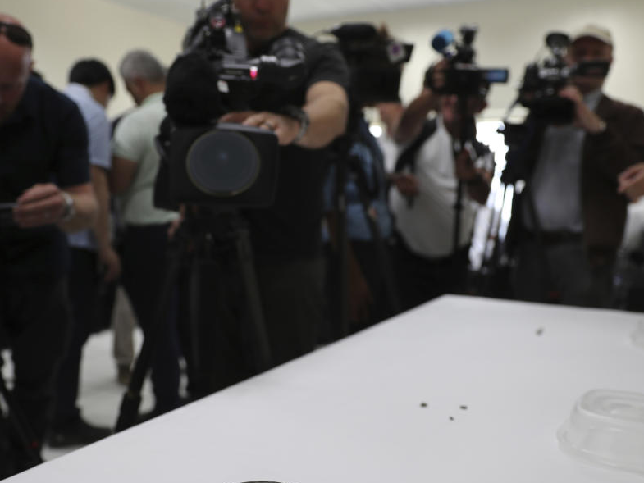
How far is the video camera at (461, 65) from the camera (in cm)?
202.1
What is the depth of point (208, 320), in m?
1.080
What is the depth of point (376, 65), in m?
1.888
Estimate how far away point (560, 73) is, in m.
1.993
